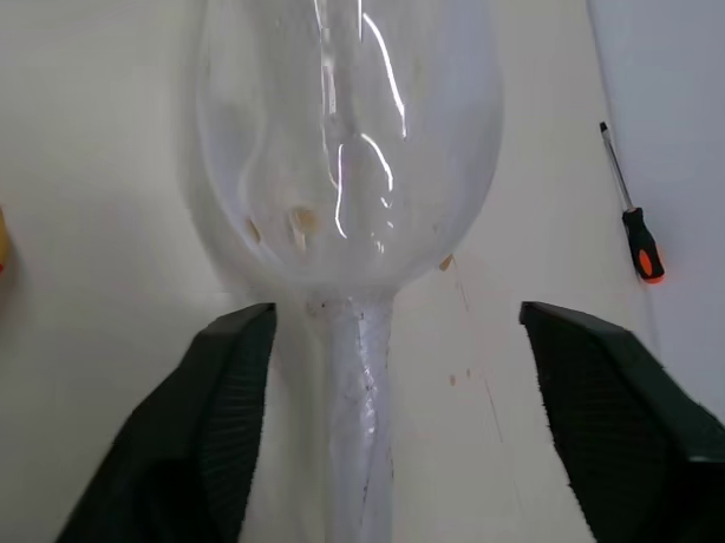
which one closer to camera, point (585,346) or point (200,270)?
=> point (585,346)
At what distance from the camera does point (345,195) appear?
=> 0.114 meters
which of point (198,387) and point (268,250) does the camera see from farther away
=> point (268,250)
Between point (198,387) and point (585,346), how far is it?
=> 0.060 meters
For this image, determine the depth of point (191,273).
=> 0.114 meters
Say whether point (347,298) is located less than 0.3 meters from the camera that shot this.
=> yes
